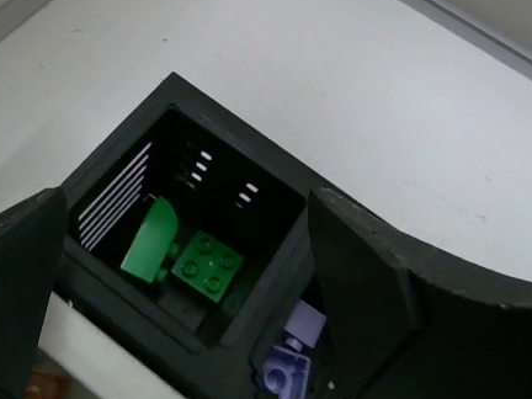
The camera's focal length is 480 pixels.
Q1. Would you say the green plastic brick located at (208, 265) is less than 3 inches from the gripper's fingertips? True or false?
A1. False.

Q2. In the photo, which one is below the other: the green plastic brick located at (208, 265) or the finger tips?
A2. The green plastic brick located at (208, 265).

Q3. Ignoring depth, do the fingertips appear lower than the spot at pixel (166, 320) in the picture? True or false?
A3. False.

